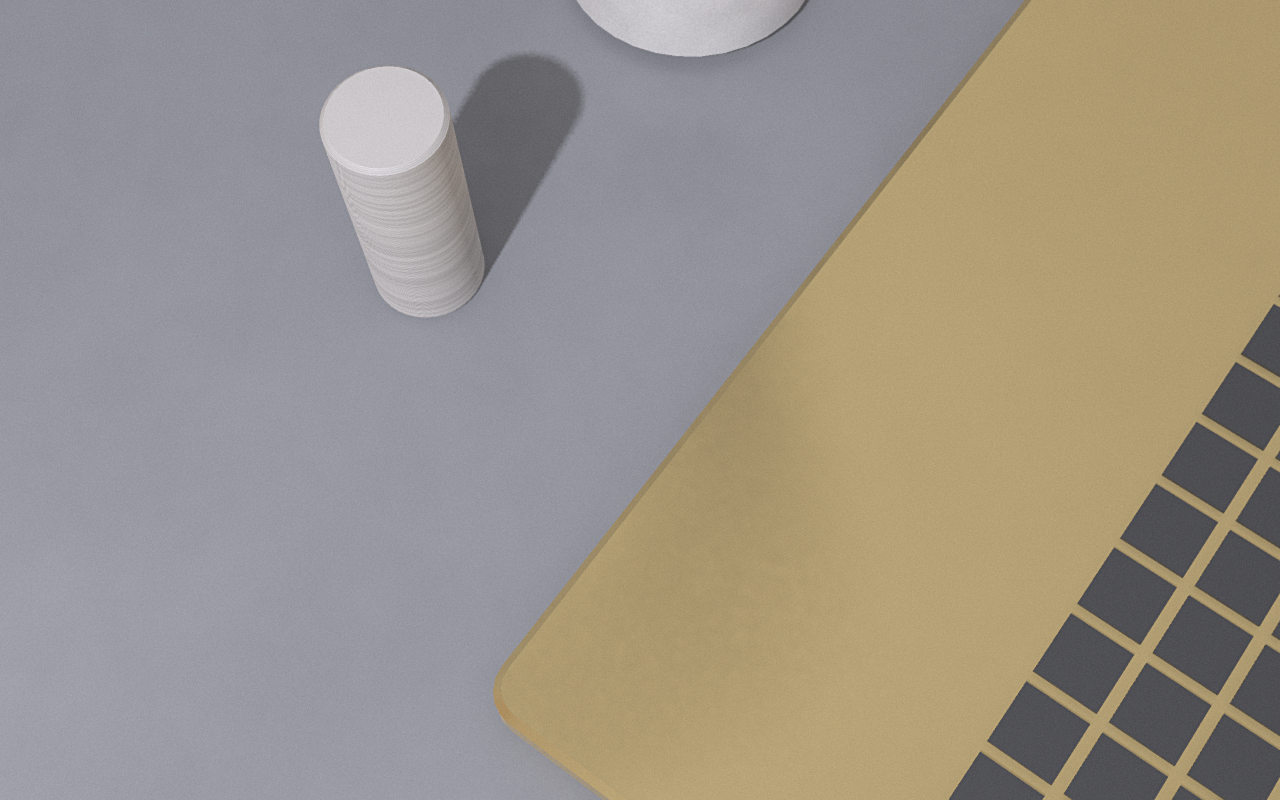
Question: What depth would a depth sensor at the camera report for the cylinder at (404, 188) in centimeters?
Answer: 34.9

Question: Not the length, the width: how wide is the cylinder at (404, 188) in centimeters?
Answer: 2.7

